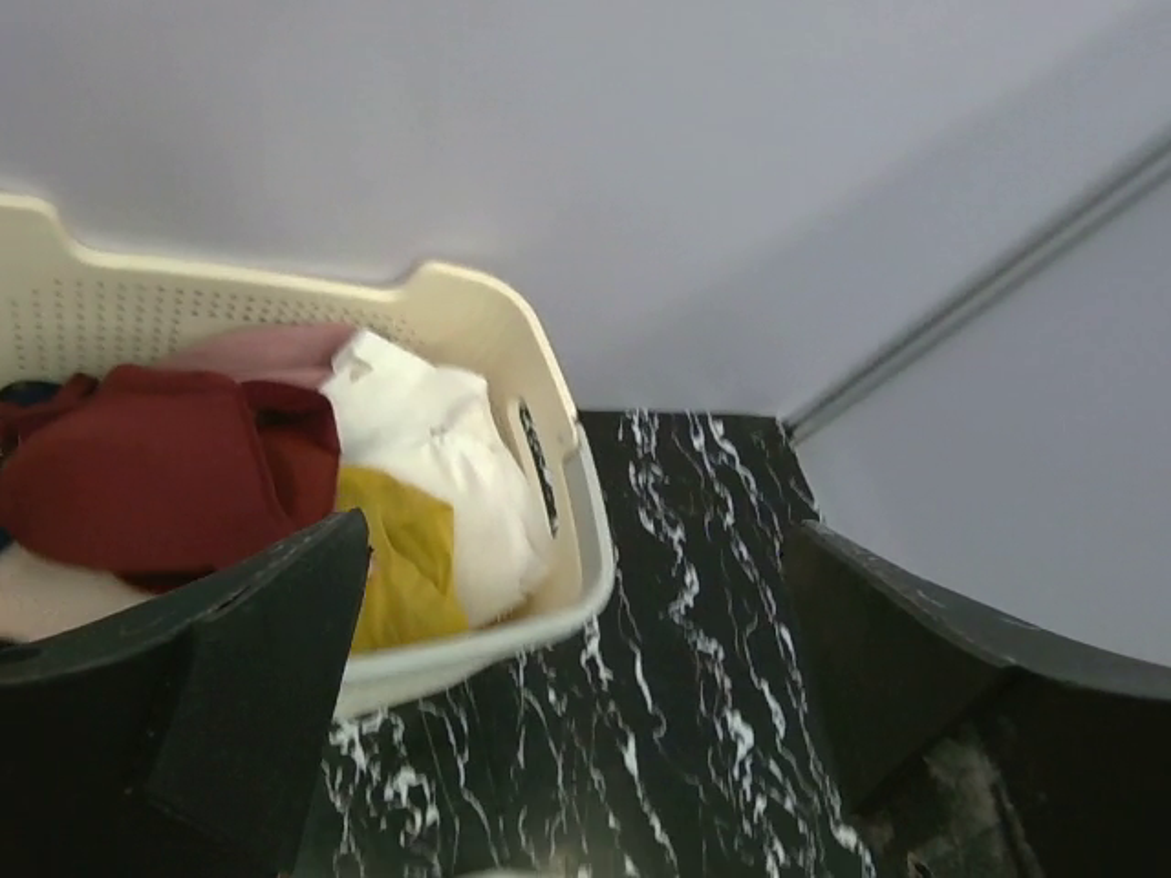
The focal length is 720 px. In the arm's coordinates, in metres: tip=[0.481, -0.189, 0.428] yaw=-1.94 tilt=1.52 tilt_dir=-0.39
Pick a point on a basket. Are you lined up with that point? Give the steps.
Basket: at (83, 310)
Going straight down, the gripper lands at: (248, 828)
Gap right in the image ≈ -0.187 m
Gap up in the image ≈ 0.249 m
Image right, in the arm's axes = (cos(yaw), sin(yaw)) = (cos(-1.94), sin(-1.94)) = (-0.361, -0.933)
Image up, in the arm's axes = (-sin(yaw), cos(yaw)) = (0.933, -0.361)
Move = gap right * image right + gap up * image up = -0.187 * (-0.361, -0.933) + 0.249 * (0.933, -0.361) = (0.300, 0.085) m
Target = tip + move = (0.481, -0.189) + (0.300, 0.085) = (0.781, -0.104) m
Distance to move = sqrt(0.300^2 + 0.085^2) = 0.312 m
Lined up (within 0.02 m)? 0.312 >= 0.02, so no
